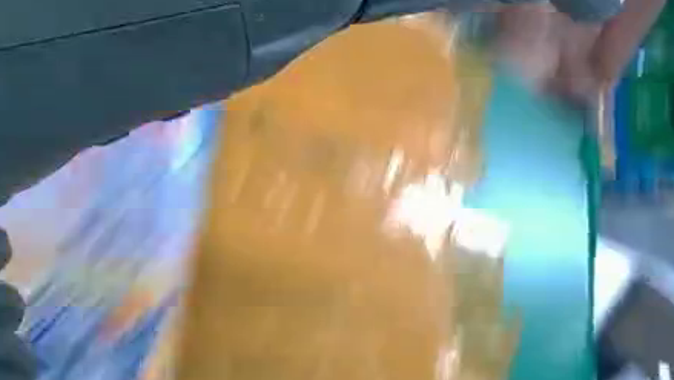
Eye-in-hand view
point-to-point distance the blurred label seen at (92, 281)–the point at (132, 173) ... 5 centimeters
the point at (389, 36) depth ... 48 centimeters
the point at (183, 294) observed depth ... 33 centimeters
the point at (418, 49) vs the blurred label seen at (92, 281) depth delta ... 21 centimeters
depth to the point at (249, 193) ... 37 centimeters
the point at (389, 36) / the point at (65, 252) distance ... 28 centimeters
depth to the point at (132, 173) ... 32 centimeters
